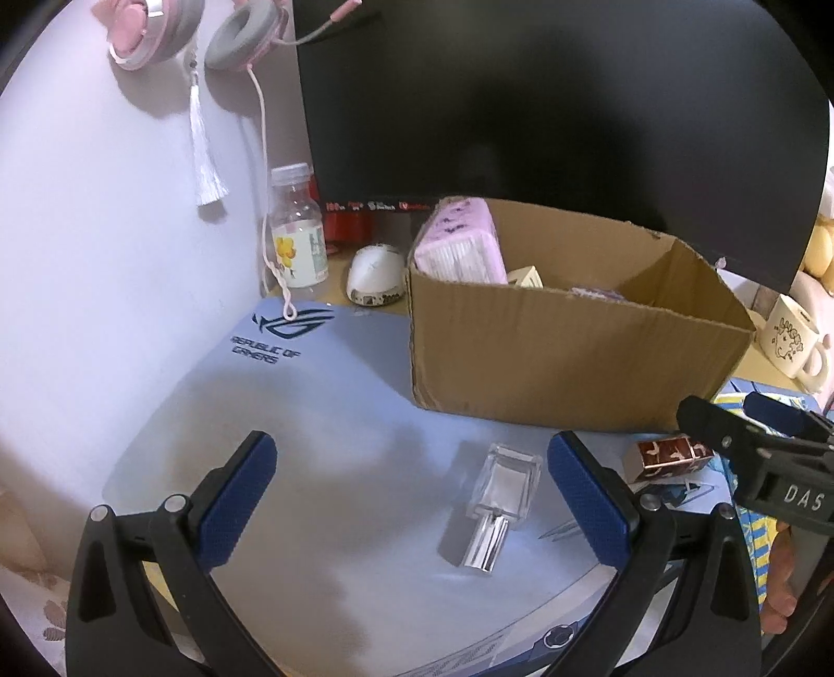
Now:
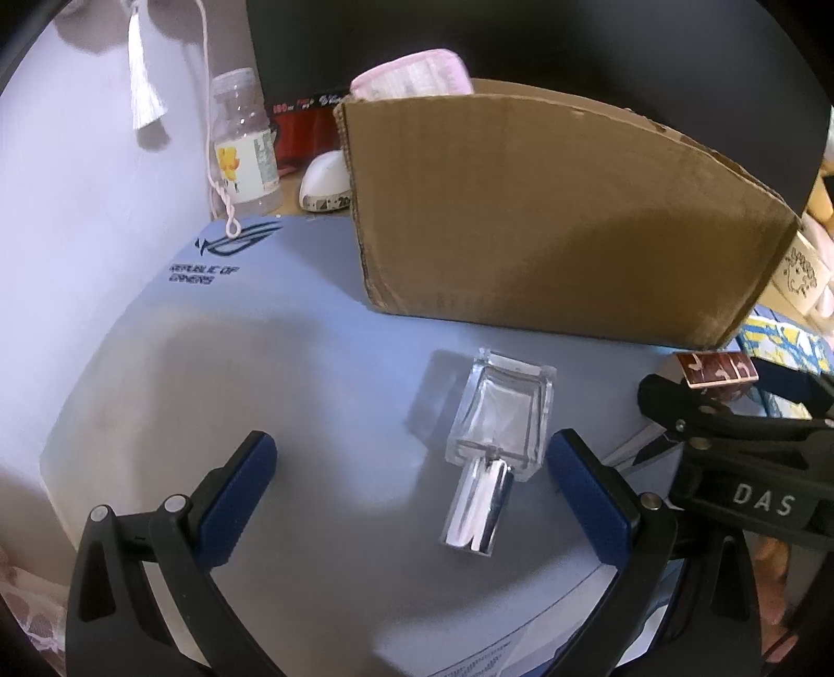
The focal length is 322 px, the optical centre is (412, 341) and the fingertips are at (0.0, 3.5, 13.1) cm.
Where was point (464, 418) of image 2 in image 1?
[480, 489]
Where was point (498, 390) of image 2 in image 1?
[503, 470]
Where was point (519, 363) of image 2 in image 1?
[518, 453]
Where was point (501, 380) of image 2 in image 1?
[506, 464]
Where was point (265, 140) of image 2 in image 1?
[318, 235]
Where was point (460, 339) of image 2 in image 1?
[480, 432]
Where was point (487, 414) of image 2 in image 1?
[495, 486]
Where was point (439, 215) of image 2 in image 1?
[470, 356]
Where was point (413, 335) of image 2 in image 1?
[446, 427]
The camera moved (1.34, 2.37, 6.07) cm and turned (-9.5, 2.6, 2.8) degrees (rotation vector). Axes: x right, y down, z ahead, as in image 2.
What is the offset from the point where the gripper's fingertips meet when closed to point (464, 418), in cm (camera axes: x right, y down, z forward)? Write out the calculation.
Same point in image 1: (480, 489)
Lens distortion: small
Without the rotation = (480, 489) rotated by (9.5, -2.6, -2.8) degrees = (467, 425)
Disparity in y = 425 - 418 = 7 px, too small to triangulate
Depth by eye ≈ 11.1 cm
Right of the camera = (x - centre x) · depth / focal length = (464 - 412) · 11.1 / 322 = 1.8 cm
Down from the camera = (y - centre y) · depth / focal length = (418 - 341) · 11.1 / 322 = 2.7 cm
Offset = (right, down, depth) - fingertips = (1.8, 2.7, 11.1) - (0.0, 3.5, 13.1) = (1.8, -0.8, -2.0) cm
Between the fingers? maybe
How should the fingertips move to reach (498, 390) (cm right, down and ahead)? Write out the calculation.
Same point in image 1: (503, 470)
Lens distortion: too large to triangulate
Depth by eye ≈ 12.2 cm
Right of the camera = (x - centre x) · depth / focal length = (498 - 412) · 12.2 / 322 = 3.3 cm
Down from the camera = (y - centre y) · depth / focal length = (390 - 341) · 12.2 / 322 = 1.9 cm
Offset = (right, down, depth) - fingertips = (3.3, 1.9, 12.2) - (0.0, 3.5, 13.1) = (3.3, -1.6, -0.9) cm
Between the fingers? maybe
